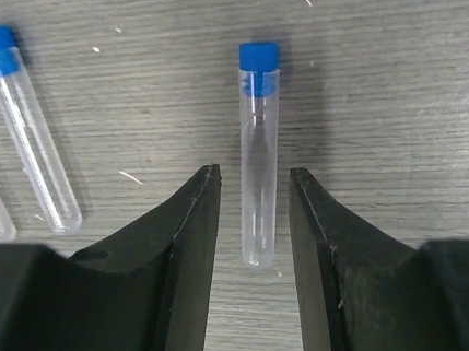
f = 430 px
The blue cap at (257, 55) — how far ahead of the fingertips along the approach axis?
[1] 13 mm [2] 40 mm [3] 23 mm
[3]

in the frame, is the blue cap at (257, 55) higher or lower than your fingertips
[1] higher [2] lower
[1]

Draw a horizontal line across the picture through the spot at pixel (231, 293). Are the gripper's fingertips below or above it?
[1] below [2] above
[2]

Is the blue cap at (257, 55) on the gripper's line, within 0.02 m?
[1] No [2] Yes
[1]

